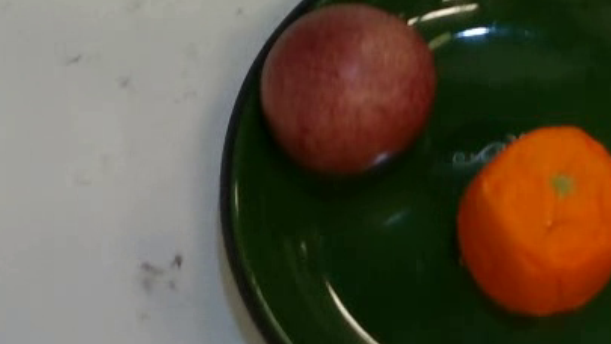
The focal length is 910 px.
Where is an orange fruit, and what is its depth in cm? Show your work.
Position in the image: (543, 221)
Edges: (489, 164), (607, 282)
Apparent span = √((607 - 489)² + (282 - 164)²) = 167 px
True span ≈ 6.1 cm
Depth = focal length · true span / apparent span = 910 · 6.1 / 167 = 33.2 cm
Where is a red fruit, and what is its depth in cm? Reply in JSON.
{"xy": [349, 85], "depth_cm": 32.7}
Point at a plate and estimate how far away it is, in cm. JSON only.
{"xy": [364, 325], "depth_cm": 35.6}
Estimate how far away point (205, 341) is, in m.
0.358
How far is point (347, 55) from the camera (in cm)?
32.8
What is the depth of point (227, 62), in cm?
39.7
